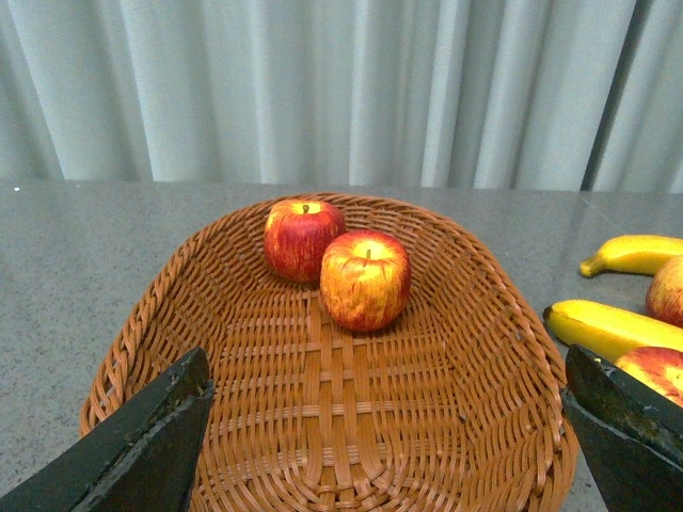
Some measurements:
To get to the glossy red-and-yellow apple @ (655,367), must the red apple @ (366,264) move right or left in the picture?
right

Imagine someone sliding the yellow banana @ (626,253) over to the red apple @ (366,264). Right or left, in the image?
left

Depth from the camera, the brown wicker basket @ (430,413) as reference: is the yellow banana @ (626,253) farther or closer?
farther

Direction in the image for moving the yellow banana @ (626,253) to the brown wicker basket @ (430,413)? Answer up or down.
down

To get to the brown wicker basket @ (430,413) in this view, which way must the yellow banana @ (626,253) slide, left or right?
left

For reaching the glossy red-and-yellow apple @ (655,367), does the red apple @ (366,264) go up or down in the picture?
down

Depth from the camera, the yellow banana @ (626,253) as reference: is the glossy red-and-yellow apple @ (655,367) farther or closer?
closer

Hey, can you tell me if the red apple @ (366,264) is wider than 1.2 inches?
yes

